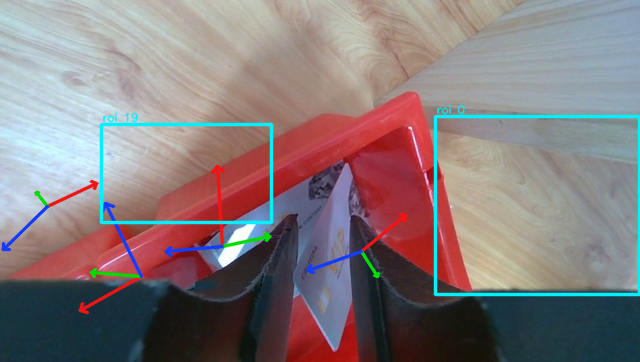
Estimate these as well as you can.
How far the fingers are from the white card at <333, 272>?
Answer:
2.5 cm
